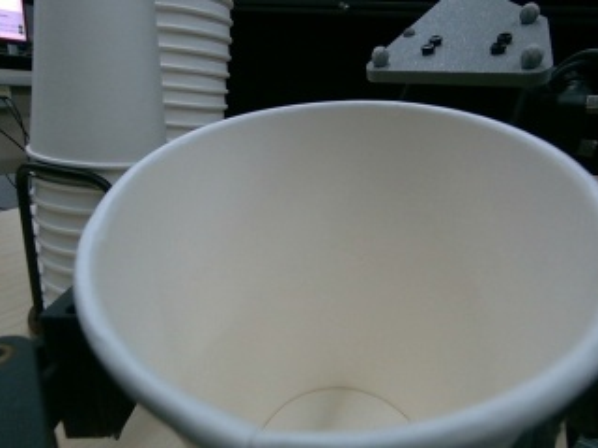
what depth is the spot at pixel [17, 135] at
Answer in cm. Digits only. 152.9
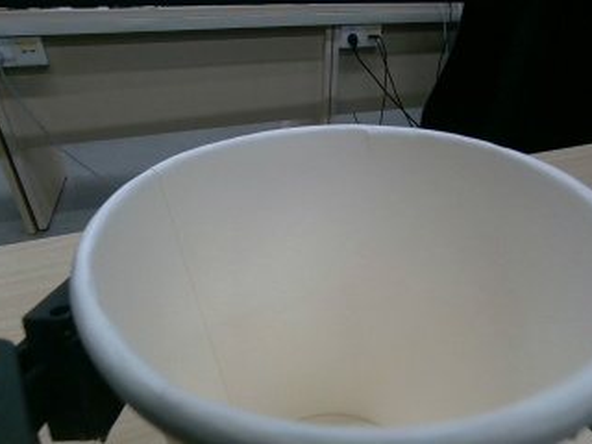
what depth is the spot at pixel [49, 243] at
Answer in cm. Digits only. 28.0
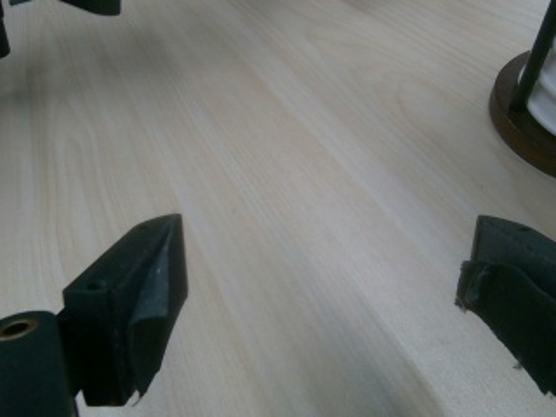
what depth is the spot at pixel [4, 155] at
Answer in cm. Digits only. 23.6
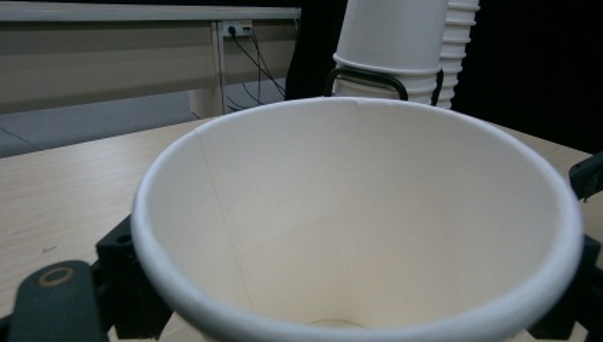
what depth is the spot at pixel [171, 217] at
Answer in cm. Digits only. 7.9
